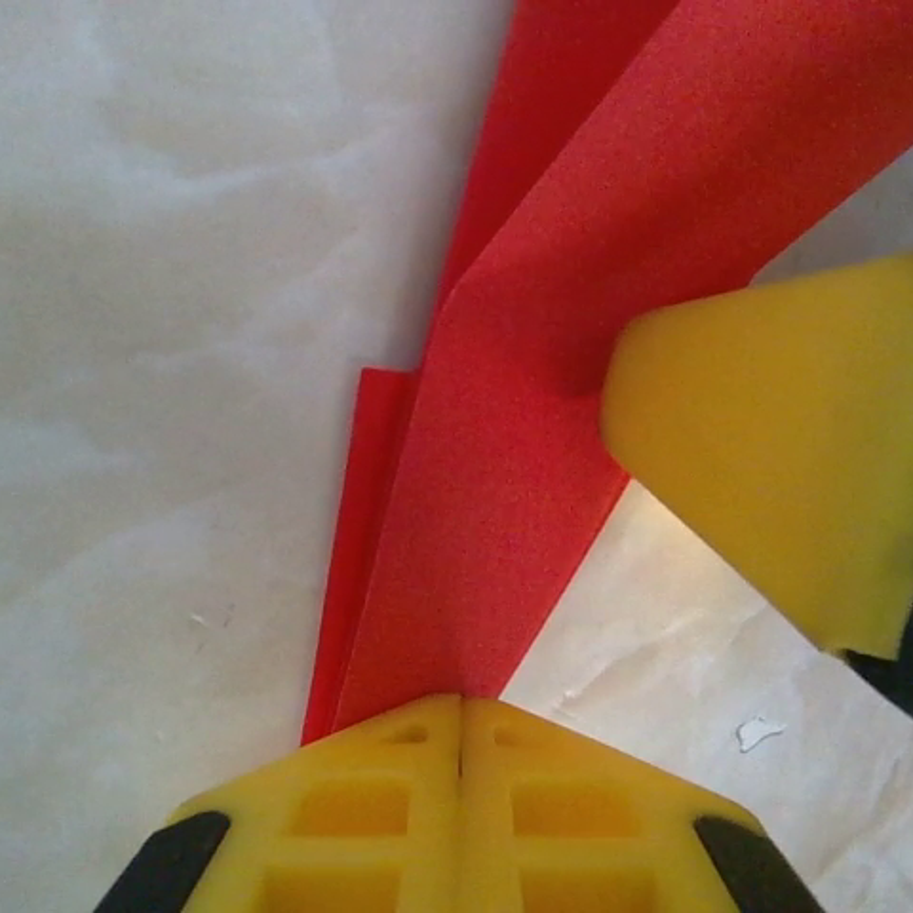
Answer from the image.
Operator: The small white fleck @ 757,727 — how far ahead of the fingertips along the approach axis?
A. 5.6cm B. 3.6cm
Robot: B.
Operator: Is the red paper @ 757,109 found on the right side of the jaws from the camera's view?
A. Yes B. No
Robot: A.
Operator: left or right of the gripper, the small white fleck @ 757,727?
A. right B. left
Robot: A.
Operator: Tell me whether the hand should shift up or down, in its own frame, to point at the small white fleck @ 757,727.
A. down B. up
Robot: A.
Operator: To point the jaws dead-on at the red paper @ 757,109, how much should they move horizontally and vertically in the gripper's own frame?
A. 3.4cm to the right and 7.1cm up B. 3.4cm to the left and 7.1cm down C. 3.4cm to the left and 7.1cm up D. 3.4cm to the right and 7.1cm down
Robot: A.
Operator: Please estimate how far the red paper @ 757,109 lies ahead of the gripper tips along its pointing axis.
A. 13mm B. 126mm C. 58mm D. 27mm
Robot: D.
